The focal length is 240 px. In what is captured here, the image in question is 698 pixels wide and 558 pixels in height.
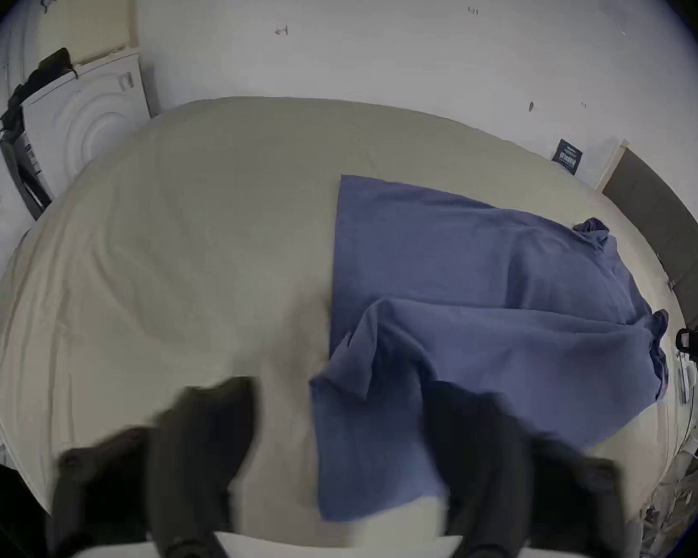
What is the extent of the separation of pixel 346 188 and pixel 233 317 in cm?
20.4

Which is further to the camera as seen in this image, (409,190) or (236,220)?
(409,190)

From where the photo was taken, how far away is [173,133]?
437mm

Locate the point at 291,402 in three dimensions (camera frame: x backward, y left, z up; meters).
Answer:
(-0.144, 0.038, -0.083)

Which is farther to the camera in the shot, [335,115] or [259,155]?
[335,115]

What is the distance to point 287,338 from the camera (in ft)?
0.565

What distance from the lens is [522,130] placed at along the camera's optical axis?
0.691 metres

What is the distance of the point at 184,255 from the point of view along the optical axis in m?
0.208

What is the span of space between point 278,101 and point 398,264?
751 millimetres

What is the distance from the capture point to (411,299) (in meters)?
0.192

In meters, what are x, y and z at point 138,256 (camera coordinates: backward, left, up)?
(-0.200, 0.237, 0.026)

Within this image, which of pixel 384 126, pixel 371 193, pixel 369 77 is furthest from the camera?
pixel 369 77

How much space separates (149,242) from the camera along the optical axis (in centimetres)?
21.3

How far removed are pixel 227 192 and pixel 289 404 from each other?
265mm

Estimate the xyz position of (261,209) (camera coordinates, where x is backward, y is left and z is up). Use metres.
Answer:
(-0.256, 0.101, 0.080)

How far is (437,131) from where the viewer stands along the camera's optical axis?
551 mm

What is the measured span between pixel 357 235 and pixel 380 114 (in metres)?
0.573

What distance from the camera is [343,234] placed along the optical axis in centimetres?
23.8

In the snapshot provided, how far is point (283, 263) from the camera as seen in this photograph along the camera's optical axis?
213mm

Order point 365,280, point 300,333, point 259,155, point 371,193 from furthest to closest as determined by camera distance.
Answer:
point 259,155, point 371,193, point 365,280, point 300,333

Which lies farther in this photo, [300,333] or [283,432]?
[300,333]

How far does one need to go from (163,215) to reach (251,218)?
0.433 feet

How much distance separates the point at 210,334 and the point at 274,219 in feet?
0.458
